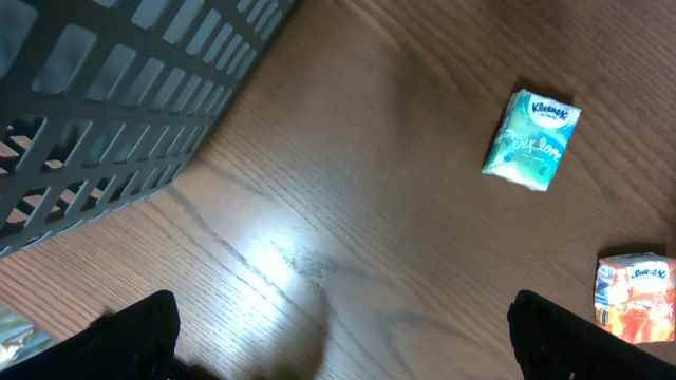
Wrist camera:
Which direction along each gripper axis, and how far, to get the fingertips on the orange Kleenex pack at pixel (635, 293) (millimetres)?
Right by 254 mm, then down by 136 mm, then forward by 153 mm
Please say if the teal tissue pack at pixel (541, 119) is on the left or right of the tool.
Right
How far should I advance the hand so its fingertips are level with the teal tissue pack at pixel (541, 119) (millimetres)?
207 mm
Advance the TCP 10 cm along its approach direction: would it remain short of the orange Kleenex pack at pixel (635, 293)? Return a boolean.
True
